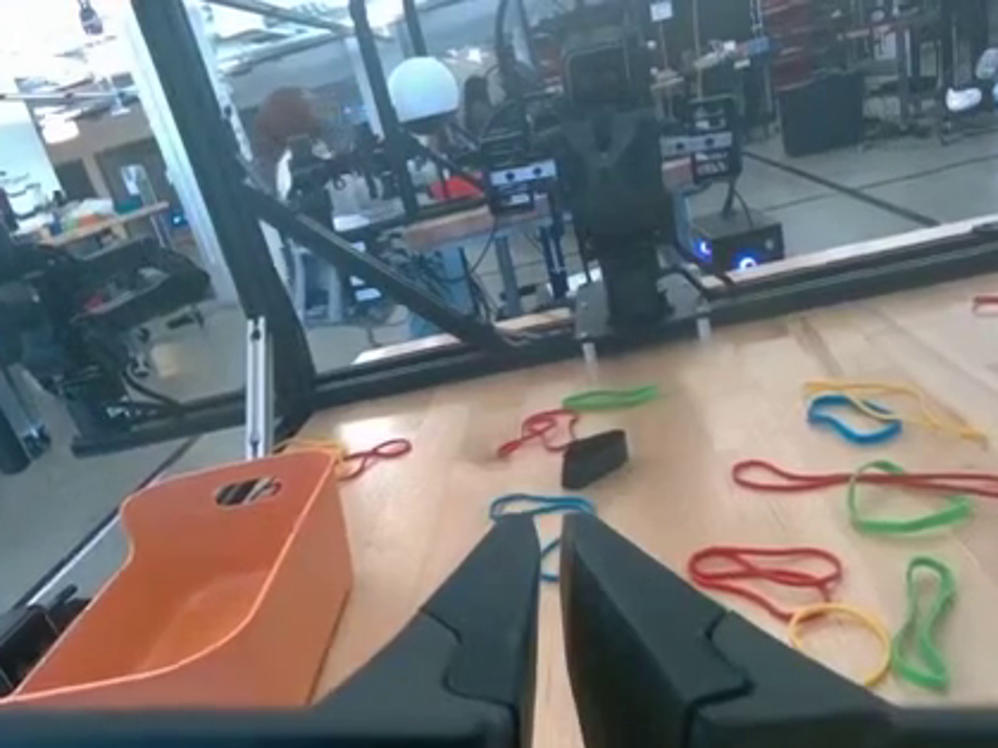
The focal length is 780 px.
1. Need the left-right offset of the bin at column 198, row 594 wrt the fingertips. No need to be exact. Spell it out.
left by nineteen centimetres
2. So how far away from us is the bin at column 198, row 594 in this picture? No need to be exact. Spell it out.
forty-nine centimetres
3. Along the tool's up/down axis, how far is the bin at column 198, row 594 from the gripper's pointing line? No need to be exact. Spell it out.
down by twenty-one centimetres
